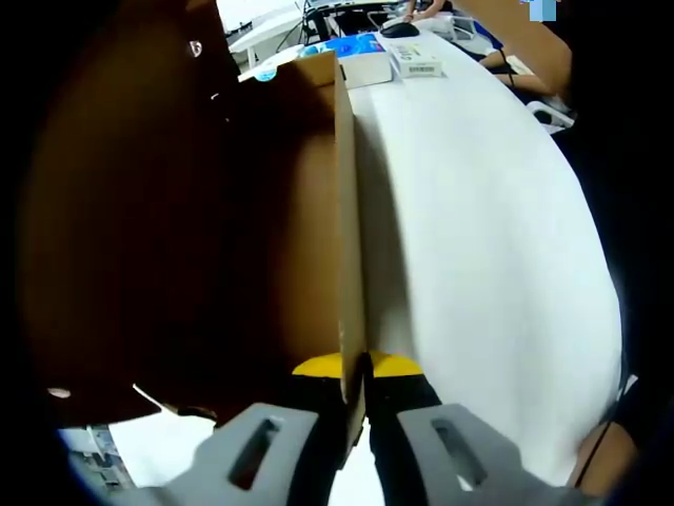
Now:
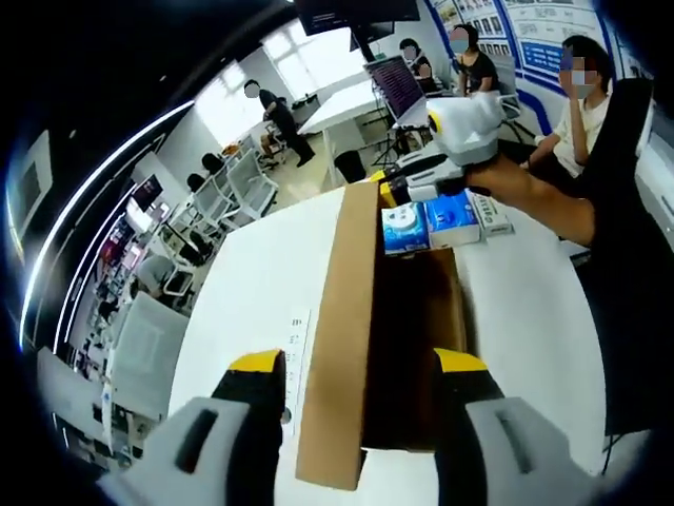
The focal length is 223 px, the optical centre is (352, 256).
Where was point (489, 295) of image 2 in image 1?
[407, 130]
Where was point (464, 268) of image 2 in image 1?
[368, 105]
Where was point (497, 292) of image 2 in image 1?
[422, 127]
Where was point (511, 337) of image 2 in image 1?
[456, 188]
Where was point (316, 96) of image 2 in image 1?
[250, 23]
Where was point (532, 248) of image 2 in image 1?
[474, 92]
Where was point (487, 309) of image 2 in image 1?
[405, 146]
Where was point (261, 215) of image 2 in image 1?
hidden
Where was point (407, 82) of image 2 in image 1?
out of view
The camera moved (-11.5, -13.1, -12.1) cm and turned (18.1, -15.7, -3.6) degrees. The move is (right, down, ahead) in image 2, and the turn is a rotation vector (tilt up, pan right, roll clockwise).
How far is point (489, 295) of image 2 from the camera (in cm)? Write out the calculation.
Match in image 1: (407, 130)
Lens distortion: too large to triangulate
Depth by eye ≈ 33.5 cm
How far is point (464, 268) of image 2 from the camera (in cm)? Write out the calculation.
Match in image 1: (368, 105)
Lens distortion: too large to triangulate
Depth by eye ≈ 38.9 cm
